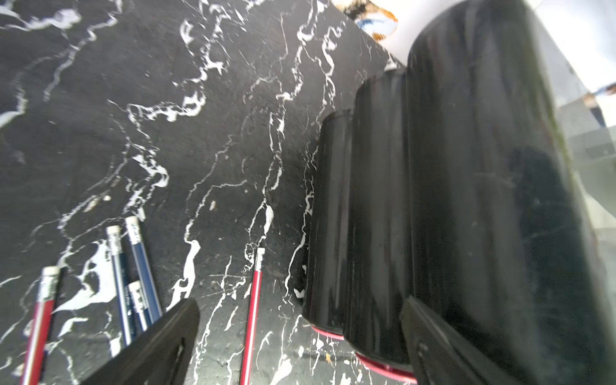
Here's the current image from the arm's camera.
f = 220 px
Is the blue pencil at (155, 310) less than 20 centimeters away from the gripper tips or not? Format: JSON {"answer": true}
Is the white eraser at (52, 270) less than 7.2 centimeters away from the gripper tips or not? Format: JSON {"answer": false}
